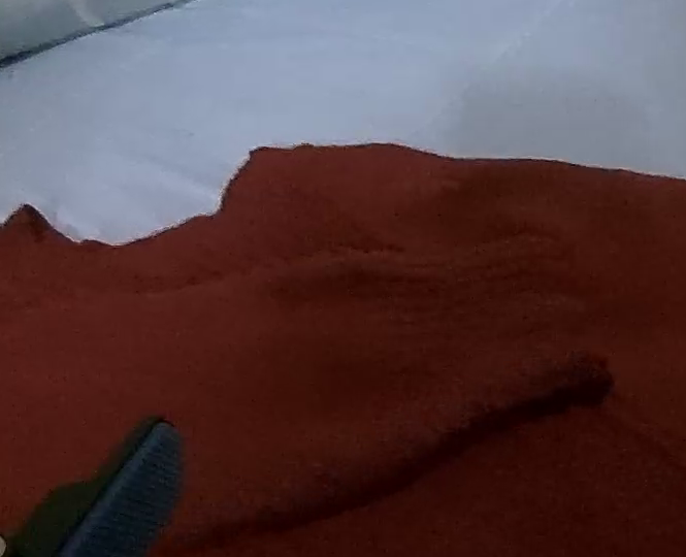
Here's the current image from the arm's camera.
Operator: How far off is the surface at (x=210, y=215) from whoever took this picture in m?
Robot: ~0.306 m
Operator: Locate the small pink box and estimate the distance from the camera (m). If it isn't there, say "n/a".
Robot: n/a
